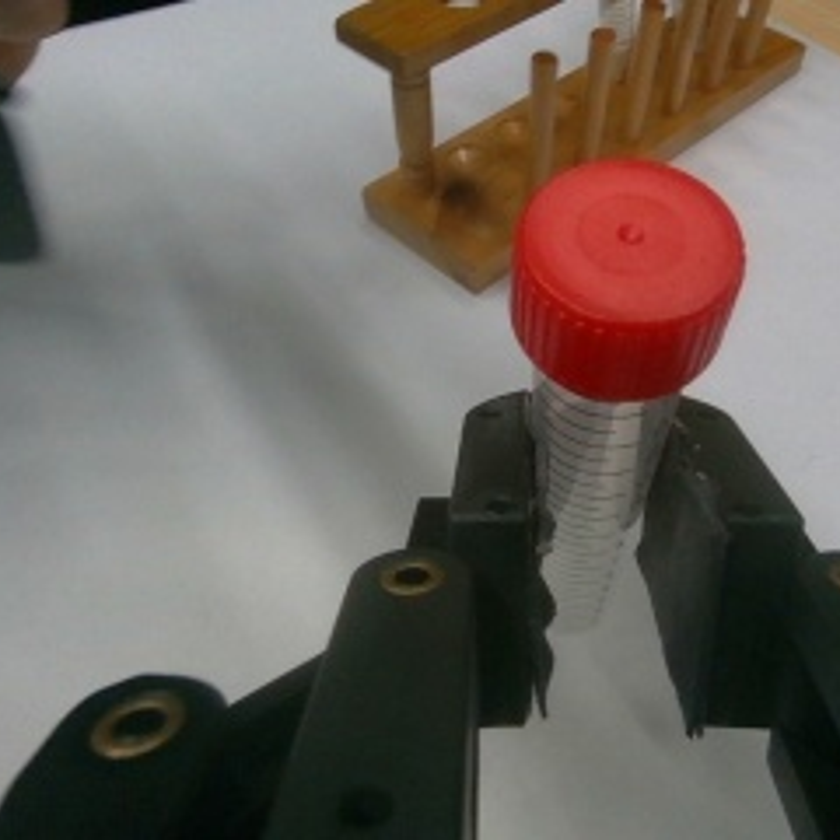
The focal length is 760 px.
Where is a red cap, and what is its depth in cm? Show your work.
Position in the image: (628, 278)
Opposite edges: (628, 159), (628, 400)
Size in the image = 400 − 159 = 241 px
Actual size ≈ 1.9 cm
Distance from the camera = focal length × actual size ÷ size in the image = 760 × 1.9 ÷ 241 = 6.0 cm
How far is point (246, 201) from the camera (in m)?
0.327
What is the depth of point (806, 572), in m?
0.071
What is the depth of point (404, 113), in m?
0.276
